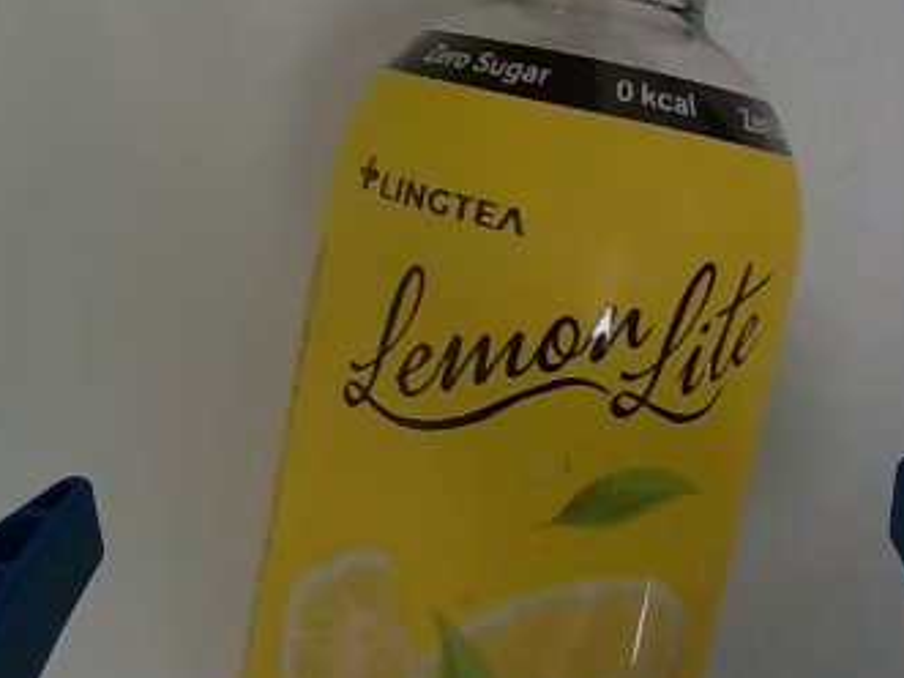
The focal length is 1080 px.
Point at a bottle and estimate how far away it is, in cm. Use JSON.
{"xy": [542, 337], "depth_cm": 11.7}
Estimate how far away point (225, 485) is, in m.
0.18
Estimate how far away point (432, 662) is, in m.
0.12
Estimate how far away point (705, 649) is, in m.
0.14
